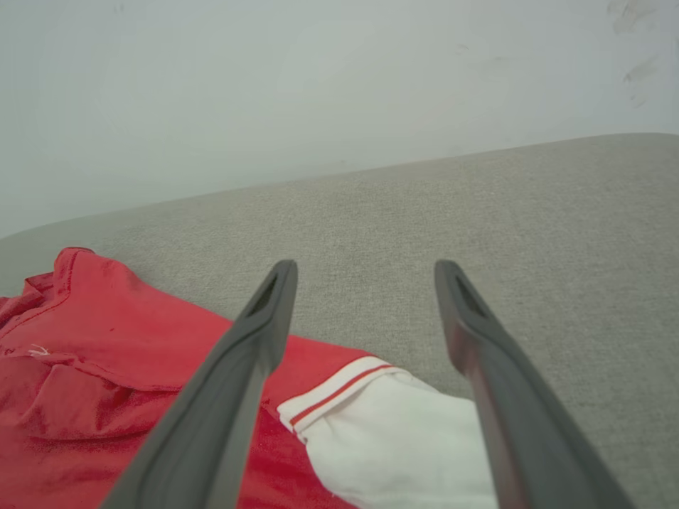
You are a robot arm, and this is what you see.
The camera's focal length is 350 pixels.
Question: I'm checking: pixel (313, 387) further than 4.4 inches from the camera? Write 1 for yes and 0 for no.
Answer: 1

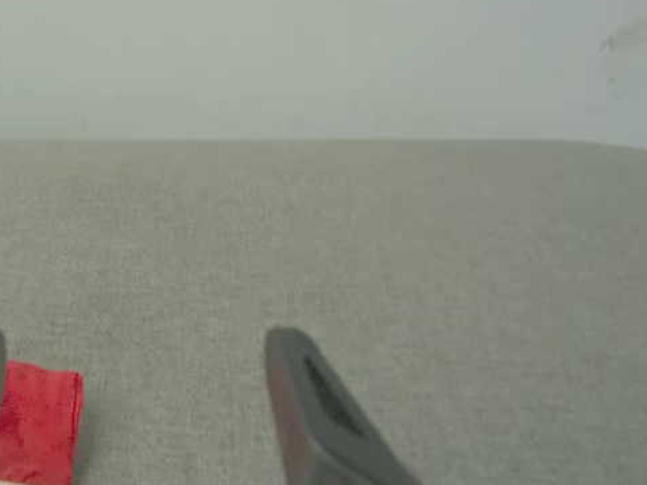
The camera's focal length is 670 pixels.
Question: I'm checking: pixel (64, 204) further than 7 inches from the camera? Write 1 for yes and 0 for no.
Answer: 1

